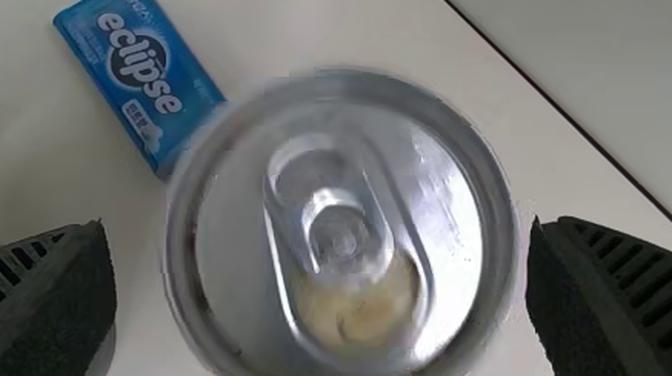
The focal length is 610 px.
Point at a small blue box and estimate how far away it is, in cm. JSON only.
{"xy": [140, 69], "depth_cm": 23.4}
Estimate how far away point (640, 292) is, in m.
0.089
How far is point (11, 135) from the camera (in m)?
0.246
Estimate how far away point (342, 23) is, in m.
0.263
